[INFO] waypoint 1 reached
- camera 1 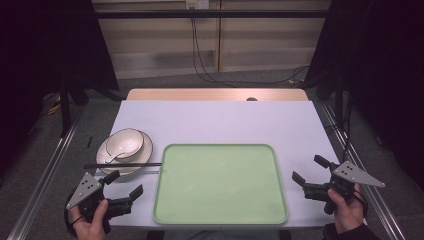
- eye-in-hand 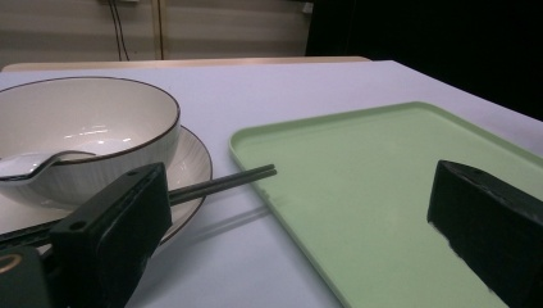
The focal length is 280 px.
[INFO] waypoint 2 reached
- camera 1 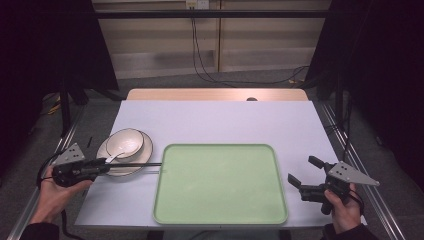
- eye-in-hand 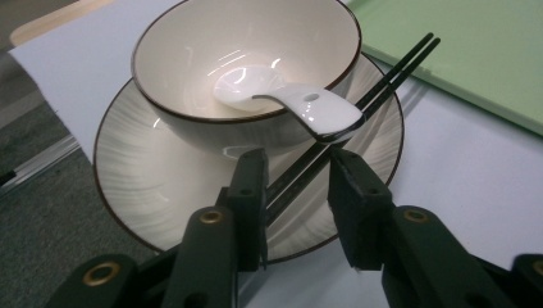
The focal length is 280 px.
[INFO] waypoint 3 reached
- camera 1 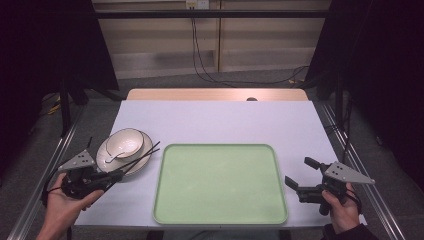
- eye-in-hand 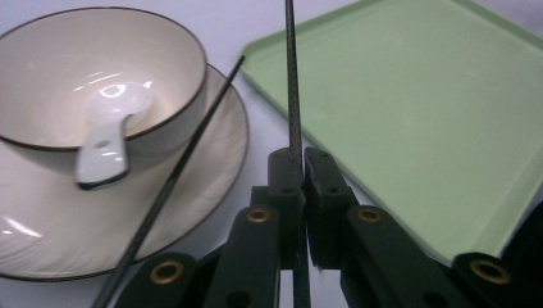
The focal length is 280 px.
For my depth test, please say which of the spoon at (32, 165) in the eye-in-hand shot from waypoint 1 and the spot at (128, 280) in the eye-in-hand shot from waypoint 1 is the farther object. The spoon at (32, 165) in the eye-in-hand shot from waypoint 1.
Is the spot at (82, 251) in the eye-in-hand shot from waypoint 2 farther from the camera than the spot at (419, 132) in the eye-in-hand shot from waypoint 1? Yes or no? Yes.
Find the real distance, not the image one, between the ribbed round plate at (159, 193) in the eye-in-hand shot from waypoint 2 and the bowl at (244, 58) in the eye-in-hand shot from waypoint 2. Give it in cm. 10.2 cm.
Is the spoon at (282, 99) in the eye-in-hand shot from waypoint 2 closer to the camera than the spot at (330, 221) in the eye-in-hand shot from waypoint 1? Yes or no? Yes.
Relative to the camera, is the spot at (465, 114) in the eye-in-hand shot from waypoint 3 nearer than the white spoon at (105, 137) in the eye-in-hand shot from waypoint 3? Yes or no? No.
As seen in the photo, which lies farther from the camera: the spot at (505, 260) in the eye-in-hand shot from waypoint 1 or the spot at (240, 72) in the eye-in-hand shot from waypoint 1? The spot at (240, 72) in the eye-in-hand shot from waypoint 1.
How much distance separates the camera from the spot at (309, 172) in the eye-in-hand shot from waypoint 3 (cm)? 9.1 cm.
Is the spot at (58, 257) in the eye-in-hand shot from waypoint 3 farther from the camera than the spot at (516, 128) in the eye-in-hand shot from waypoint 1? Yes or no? No.
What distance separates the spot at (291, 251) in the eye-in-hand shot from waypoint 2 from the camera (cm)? 12.6 cm.
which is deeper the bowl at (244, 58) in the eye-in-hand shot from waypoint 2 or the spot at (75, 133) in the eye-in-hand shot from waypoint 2 The spot at (75, 133) in the eye-in-hand shot from waypoint 2.
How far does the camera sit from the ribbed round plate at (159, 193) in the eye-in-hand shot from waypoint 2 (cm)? 16.7 cm.
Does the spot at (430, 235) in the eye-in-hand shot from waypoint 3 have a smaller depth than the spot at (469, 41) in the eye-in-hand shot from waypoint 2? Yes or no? Yes.
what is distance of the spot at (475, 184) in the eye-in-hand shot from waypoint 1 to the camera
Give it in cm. 7.4 cm.
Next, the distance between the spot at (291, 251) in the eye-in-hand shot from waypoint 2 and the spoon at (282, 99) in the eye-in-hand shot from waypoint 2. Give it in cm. 6.8 cm.
